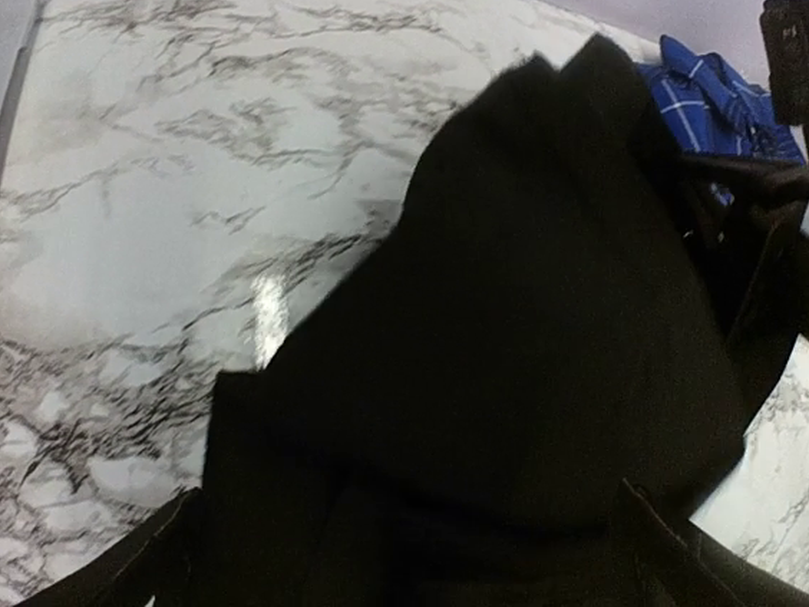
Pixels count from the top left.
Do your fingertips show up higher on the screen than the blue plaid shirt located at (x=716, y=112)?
no
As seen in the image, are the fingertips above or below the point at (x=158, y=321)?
below
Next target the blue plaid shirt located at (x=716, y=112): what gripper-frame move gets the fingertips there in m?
0.273 right, then 0.068 up, then 0.321 forward
